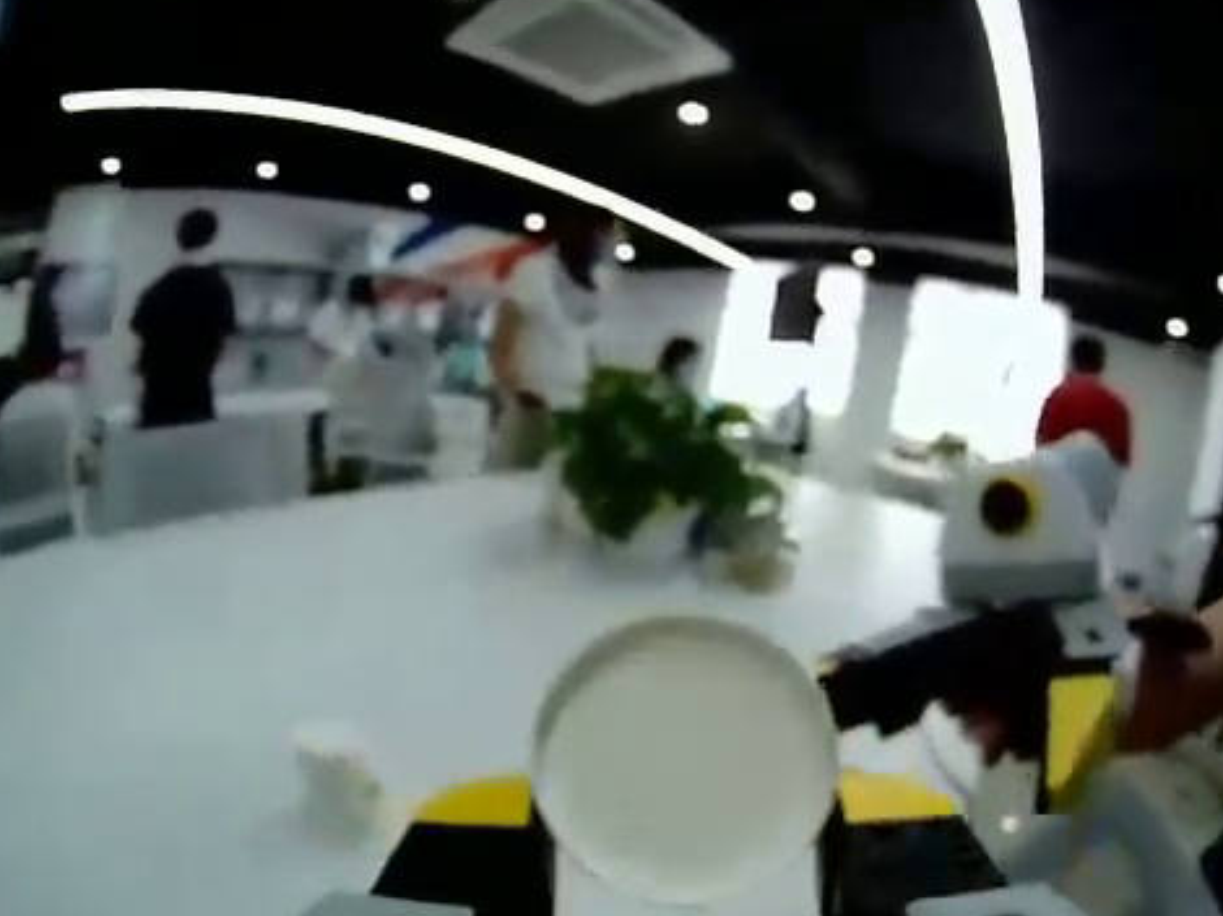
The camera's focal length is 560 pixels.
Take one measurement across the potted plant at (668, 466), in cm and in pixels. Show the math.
Actual size ≈ 37.4 cm
Endpoints: (552, 441), (779, 491)
Apparent size = √((779 − 552)² + (491 − 441)²) = 232 px
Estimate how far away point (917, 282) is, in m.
4.710
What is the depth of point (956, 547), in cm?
22.8
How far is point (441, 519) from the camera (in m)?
1.008
